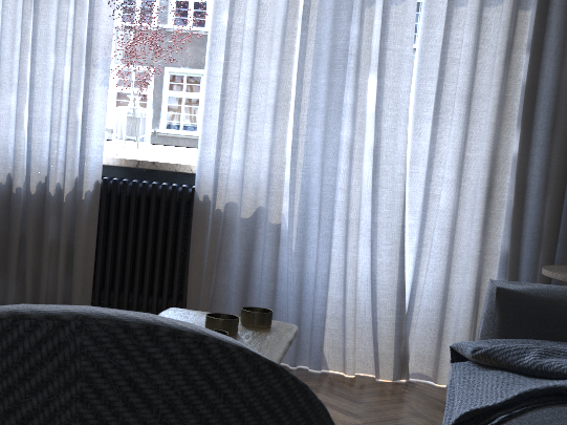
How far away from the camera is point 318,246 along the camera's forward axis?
13.2ft

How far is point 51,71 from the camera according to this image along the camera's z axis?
4173 millimetres

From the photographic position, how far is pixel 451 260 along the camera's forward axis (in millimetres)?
4007

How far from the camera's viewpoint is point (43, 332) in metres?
0.61

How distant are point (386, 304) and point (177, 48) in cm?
152

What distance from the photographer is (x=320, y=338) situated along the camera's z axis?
4.04 meters

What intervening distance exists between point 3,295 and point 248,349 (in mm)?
3813

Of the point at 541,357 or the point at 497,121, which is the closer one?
the point at 541,357

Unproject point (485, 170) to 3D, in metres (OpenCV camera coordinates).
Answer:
(0.84, -0.17, 4.02)

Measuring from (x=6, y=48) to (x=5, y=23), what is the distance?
11cm

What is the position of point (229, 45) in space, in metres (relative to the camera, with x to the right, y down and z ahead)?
(-0.24, -0.71, 4.04)

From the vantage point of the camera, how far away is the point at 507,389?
2344mm

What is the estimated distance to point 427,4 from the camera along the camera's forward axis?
4.00 m

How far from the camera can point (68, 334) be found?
0.61 metres

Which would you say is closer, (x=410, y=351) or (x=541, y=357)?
(x=541, y=357)

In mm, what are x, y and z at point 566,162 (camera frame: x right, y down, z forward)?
(1144, -199, 3934)

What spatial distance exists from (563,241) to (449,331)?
59 centimetres

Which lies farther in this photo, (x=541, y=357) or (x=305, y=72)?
(x=305, y=72)

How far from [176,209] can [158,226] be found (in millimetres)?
113

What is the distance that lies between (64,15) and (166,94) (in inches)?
25.6

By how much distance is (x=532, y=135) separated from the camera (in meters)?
3.95
